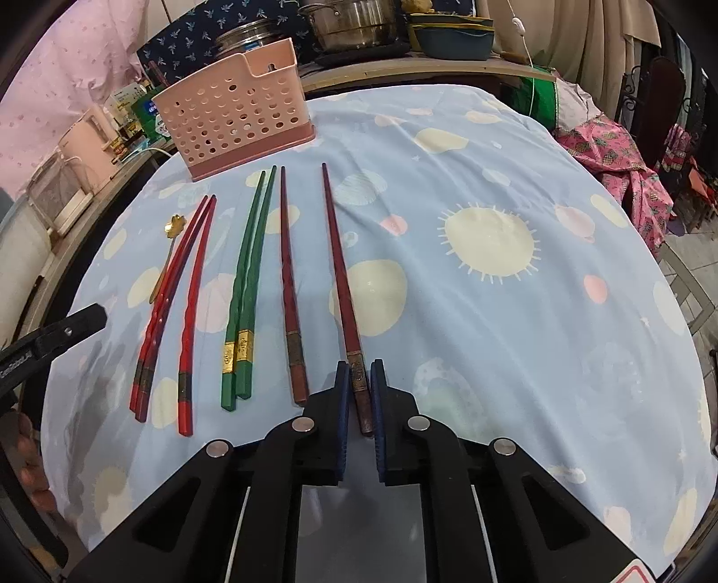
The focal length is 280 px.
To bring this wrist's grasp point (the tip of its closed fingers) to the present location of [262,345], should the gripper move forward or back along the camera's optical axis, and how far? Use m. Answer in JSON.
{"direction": "forward", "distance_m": 0.019}

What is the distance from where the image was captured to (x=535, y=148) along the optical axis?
217 mm

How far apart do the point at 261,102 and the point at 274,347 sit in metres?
0.285

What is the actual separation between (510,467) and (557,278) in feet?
0.423

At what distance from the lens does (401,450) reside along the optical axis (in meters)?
0.064

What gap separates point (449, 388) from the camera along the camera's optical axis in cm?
11.7

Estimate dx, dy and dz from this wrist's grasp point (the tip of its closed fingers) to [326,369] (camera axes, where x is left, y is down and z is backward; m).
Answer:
(0.018, -0.003, -0.005)

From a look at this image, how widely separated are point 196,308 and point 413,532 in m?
0.189

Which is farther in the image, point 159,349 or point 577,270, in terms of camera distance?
point 159,349

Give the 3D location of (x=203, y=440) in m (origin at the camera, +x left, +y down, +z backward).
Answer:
(0.086, 0.076, -0.121)

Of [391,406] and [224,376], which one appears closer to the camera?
[391,406]

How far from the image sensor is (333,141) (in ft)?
0.907

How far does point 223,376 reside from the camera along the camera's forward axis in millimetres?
137

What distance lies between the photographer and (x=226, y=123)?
257 millimetres

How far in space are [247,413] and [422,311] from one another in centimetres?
10.5

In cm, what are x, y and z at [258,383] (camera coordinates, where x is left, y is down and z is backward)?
(5.4, 4.3, -13.5)

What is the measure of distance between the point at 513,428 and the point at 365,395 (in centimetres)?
6.9

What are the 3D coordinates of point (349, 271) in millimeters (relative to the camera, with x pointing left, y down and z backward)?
(7, -17, -164)

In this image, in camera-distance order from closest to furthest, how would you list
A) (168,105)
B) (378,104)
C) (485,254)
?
(485,254), (168,105), (378,104)

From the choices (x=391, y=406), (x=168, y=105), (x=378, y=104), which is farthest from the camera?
(x=378, y=104)

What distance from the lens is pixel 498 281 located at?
0.143 meters

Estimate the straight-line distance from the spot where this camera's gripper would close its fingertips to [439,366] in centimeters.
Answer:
3.6

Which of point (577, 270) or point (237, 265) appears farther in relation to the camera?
point (237, 265)

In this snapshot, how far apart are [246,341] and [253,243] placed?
8.2cm

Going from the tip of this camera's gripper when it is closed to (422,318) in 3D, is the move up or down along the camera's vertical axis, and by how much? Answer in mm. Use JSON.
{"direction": "up", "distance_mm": 28}

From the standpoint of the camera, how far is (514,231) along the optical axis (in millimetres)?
160

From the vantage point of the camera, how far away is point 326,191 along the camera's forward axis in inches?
8.42
